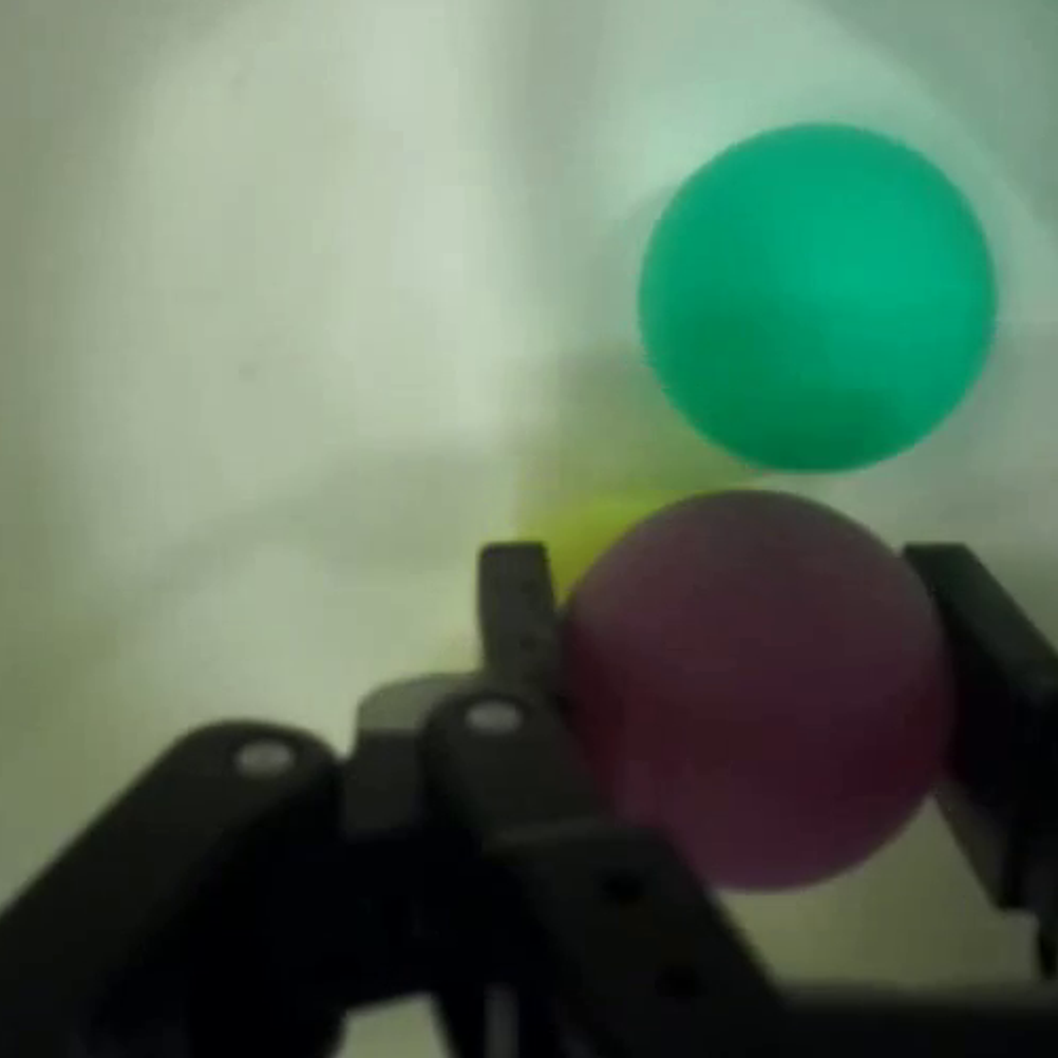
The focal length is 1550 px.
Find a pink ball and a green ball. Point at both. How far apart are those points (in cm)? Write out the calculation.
Pink ball: at (757, 657), depth ≈ 14.5 cm
Green ball: at (814, 273), depth ≈ 18.2 cm
Gap across the image ≈ 4.3 cm
Depth gap = 18.2 - 14.5 = 3.7 cm
Straight-line distance = √(gap across the image² + depth gap²) = √(4.3² + 3.7²) = 5.7 cm
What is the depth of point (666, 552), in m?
0.158
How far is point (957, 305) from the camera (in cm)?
18.6
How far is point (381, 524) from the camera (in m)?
0.218
